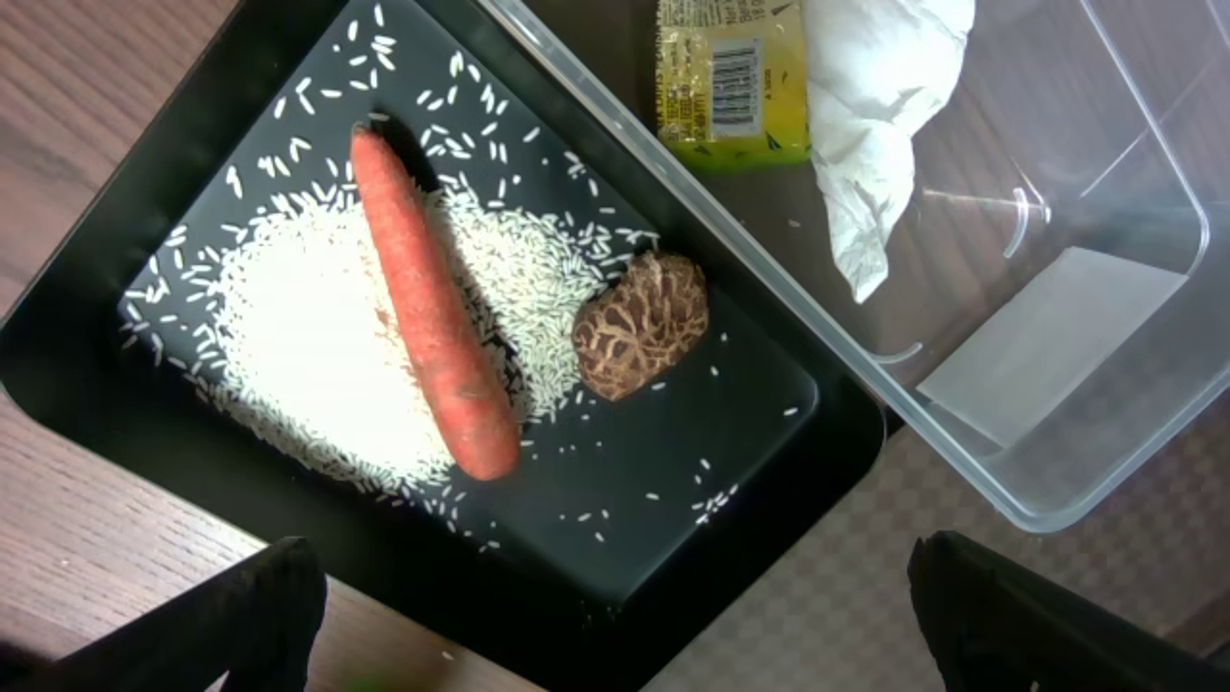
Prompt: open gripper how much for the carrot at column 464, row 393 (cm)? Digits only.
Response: 2.3

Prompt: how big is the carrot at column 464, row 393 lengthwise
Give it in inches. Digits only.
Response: 5.2

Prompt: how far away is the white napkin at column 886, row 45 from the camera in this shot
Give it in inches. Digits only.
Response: 8.6

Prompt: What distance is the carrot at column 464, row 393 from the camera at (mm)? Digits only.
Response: 229

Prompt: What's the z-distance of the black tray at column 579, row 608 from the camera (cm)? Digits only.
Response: 30.9

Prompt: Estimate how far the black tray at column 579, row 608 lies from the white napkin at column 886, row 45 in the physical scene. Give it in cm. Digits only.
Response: 27.7

